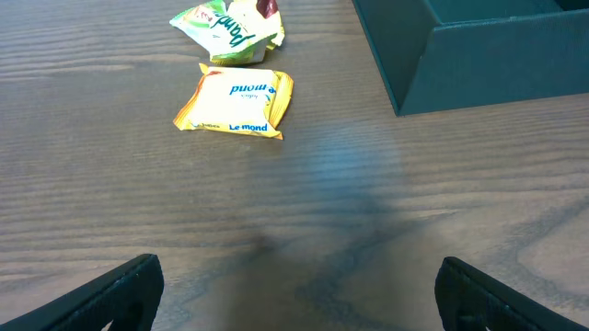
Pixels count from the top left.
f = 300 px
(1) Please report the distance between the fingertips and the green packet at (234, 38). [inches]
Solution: About 7.9 inches straight-line.
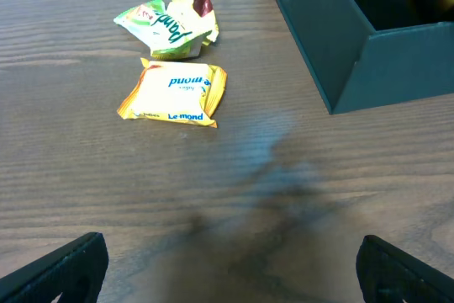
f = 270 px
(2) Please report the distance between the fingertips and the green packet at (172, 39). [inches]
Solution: About 7.8 inches straight-line.
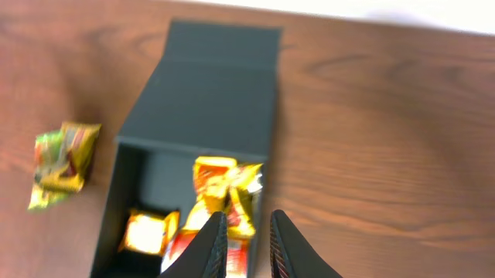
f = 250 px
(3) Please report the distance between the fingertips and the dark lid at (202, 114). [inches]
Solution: About 10.8 inches straight-line.
